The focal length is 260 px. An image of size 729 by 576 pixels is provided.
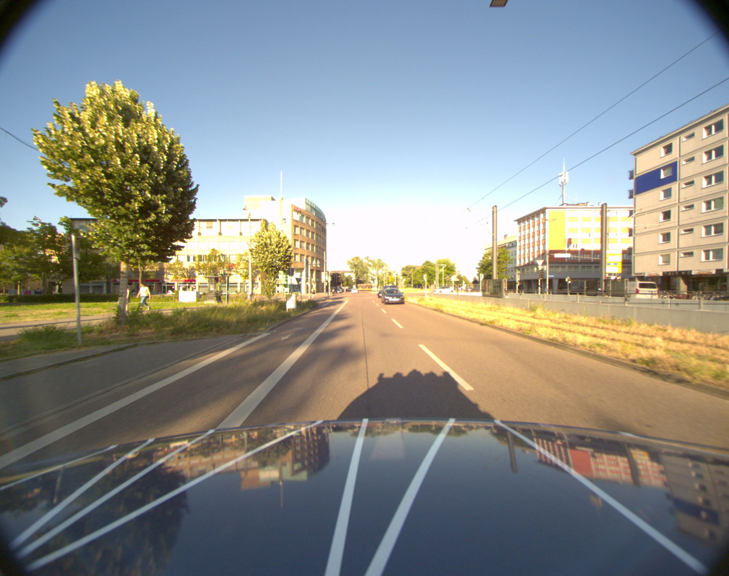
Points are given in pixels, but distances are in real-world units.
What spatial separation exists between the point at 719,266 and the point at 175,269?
300ft

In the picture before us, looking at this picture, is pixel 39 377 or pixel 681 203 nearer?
pixel 39 377

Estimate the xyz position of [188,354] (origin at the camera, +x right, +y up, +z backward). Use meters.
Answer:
(-4.72, -1.69, -6.83)

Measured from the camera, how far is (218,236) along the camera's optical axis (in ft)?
224

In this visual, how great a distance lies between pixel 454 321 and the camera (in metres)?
12.0

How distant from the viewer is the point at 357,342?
25.9ft

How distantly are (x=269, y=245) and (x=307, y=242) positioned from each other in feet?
164

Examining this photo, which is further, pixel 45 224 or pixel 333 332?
pixel 45 224

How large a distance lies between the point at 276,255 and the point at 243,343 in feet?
47.1

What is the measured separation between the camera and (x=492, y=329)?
8.89m

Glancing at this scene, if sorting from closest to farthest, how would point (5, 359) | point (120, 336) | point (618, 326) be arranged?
point (5, 359) → point (120, 336) → point (618, 326)

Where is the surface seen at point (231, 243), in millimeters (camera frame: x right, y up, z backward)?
(-35293, 12410, -67451)

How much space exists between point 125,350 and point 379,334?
7.26m

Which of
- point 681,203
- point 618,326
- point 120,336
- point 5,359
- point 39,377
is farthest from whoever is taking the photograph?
point 681,203

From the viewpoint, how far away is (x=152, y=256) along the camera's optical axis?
345 inches

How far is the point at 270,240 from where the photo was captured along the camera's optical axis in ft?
71.5

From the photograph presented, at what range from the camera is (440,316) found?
1369 cm

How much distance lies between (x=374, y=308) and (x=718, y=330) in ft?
52.4

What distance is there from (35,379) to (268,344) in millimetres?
4535

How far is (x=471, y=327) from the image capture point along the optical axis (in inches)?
393

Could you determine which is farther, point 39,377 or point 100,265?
point 100,265

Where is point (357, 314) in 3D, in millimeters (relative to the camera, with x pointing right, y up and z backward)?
(-530, -1475, -16238)

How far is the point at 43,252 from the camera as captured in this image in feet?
124
